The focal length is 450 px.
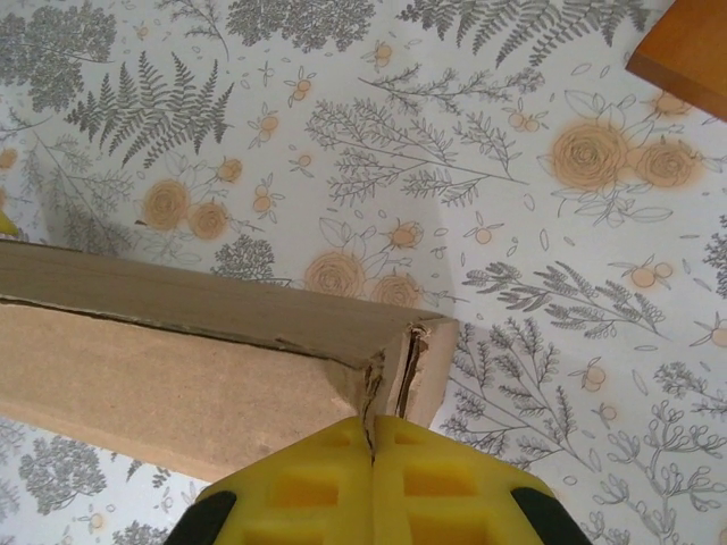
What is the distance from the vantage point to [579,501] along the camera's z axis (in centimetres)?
23.1

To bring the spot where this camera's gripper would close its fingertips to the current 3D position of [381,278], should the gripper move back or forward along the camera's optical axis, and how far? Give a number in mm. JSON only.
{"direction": "forward", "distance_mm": 186}

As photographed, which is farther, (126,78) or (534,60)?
(126,78)

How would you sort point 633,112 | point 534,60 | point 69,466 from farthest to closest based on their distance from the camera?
point 69,466 > point 534,60 > point 633,112

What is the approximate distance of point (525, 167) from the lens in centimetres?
27.0

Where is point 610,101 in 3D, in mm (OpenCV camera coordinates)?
(147, -103, 265)

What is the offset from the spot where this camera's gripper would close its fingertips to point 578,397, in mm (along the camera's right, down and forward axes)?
(114, 33, 147)

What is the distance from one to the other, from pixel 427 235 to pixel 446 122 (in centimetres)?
7.7

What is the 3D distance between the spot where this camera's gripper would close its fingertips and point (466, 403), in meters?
0.175

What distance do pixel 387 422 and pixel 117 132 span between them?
1.203 ft

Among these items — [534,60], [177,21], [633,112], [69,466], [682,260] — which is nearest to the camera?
[682,260]

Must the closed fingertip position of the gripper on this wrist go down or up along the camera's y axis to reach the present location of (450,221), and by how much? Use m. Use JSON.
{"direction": "up", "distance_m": 0.067}

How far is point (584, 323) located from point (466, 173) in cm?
11.3

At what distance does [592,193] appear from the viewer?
258 millimetres

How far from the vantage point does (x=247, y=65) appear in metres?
0.335

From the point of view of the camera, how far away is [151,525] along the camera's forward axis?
0.287m

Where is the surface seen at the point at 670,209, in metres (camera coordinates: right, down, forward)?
(0.170, -0.035, 0.246)

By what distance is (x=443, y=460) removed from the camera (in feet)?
0.237

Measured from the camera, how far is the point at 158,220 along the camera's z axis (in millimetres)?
329

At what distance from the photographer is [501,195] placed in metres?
0.270

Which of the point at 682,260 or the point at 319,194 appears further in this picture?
the point at 319,194

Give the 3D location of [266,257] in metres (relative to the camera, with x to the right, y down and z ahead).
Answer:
(-0.068, -0.010, 0.302)

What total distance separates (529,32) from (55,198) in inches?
14.96

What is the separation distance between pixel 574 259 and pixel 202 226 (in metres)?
0.247

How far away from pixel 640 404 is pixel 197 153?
1.084 ft

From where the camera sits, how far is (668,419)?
0.228 metres
